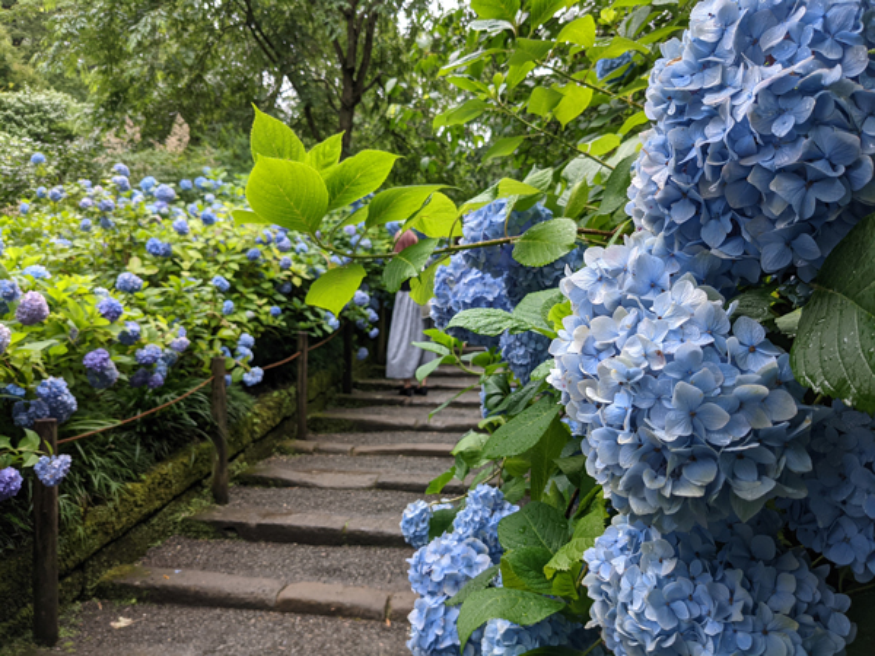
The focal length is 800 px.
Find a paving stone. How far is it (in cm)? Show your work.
Position in the image: (196, 588)
Opposite edges: (104, 579), (277, 594)
Span in the image = √((277 - 104)² + (594 - 579)²) = 174 px
Physical span ≈ 68.8 cm
Distance = focal length × physical span / span in the image = 800 × 68.8 / 174 = 316.3 cm
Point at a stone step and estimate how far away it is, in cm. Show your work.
Position in the image: (254, 592)
Opposite edges: (102, 580), (411, 607)
Span in the image = √((411 - 102)² + (607 - 580)²) = 310 px
Physical span ≈ 122.0 cm
Distance = focal length × physical span / span in the image = 800 × 122.0 / 310 = 314.8 cm
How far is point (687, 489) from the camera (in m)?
1.09
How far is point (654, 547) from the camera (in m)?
1.16
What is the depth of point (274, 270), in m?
4.49
